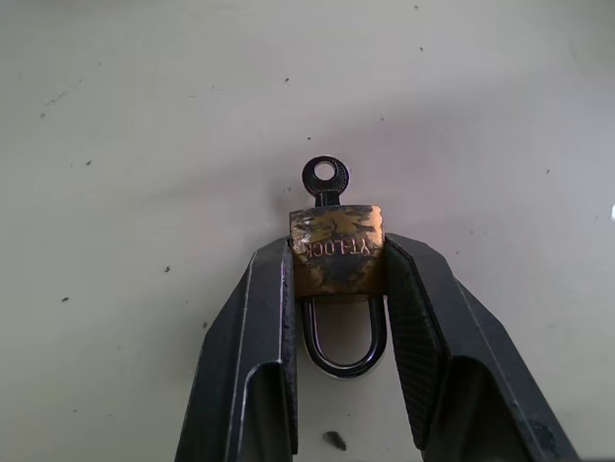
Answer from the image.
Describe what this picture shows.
Two dark gripper fingers hold a small, worn brass-coloured padlock with a key in it over a pale, speckled surface.
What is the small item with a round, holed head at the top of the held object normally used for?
Opening a lock
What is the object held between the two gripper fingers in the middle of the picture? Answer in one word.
Padlock
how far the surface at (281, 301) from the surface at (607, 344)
8.9 cm
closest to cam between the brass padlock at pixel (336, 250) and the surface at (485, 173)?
the brass padlock at pixel (336, 250)
